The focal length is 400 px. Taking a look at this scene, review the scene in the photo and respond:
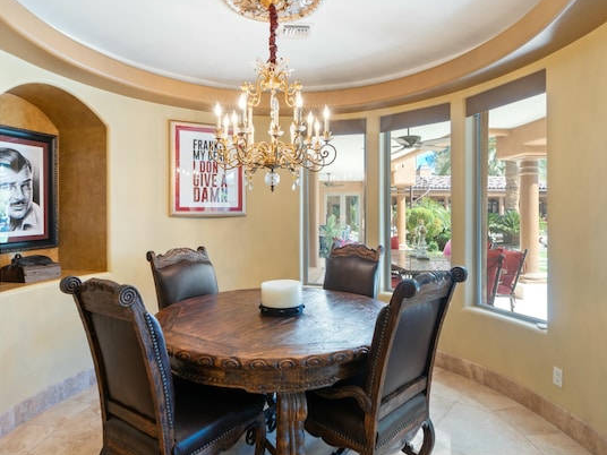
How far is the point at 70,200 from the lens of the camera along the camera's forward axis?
3.38 meters

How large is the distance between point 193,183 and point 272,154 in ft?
6.00

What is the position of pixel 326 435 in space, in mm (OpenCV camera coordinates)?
(102, 922, 1795)

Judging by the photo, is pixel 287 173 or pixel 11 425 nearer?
pixel 11 425

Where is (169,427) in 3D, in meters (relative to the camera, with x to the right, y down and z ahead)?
(-0.50, 0.75, 1.49)

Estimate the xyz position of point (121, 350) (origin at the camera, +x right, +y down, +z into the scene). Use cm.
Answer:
(-69, 47, 150)

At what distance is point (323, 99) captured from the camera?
387 centimetres

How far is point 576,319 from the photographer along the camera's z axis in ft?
8.10

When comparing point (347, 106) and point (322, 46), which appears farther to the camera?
point (347, 106)

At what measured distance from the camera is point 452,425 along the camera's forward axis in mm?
2606

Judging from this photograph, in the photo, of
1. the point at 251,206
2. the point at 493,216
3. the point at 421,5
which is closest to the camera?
the point at 421,5

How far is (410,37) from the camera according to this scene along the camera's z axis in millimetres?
2729

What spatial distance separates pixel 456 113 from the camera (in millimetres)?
3410

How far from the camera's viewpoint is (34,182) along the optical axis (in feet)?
10.1

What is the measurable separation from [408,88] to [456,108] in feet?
1.44

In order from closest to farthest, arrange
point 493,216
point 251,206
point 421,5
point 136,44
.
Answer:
point 421,5 → point 136,44 → point 493,216 → point 251,206

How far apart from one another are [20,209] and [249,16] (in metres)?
2.25

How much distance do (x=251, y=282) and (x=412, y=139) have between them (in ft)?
6.99

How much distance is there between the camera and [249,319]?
215 centimetres

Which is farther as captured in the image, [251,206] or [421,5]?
[251,206]

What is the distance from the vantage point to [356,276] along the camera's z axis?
2960mm

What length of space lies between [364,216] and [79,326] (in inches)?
108

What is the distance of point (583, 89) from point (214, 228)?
10.1 feet
